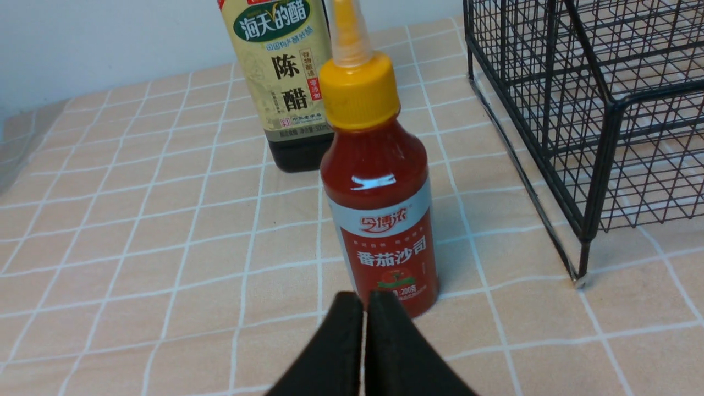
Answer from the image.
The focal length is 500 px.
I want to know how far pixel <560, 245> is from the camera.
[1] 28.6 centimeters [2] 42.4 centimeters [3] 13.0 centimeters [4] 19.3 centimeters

[1]

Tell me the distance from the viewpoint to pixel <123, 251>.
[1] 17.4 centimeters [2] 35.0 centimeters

[2]

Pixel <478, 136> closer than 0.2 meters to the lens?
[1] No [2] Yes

[1]

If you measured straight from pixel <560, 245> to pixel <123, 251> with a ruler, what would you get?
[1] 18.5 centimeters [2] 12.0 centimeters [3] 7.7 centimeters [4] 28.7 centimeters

[4]

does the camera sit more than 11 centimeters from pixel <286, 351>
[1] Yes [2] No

[1]

